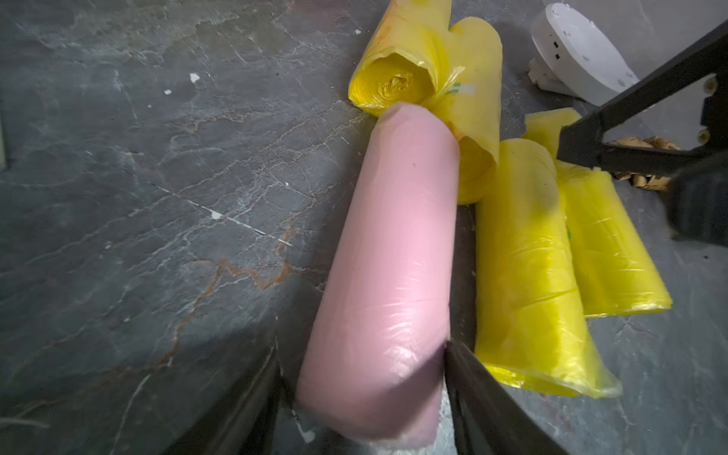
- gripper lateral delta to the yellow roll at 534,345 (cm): right: 7.1
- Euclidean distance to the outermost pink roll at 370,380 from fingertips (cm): 1.6
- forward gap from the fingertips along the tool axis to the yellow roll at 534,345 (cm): 1.0
